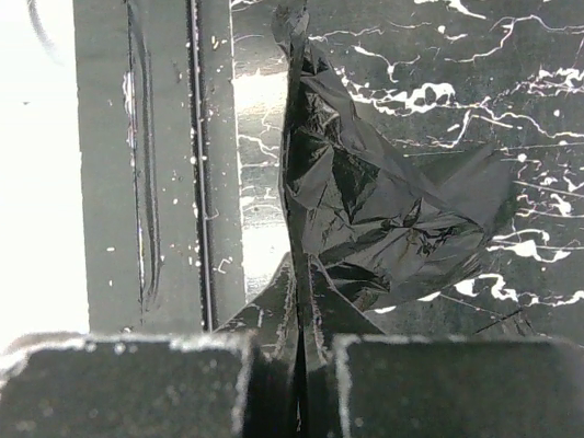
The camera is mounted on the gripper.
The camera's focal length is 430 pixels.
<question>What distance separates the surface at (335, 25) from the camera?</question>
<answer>about 39.6 centimetres</answer>
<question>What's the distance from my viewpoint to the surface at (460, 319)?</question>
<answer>about 37.7 centimetres</answer>
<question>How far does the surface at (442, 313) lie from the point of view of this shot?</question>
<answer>about 38.0 centimetres</answer>
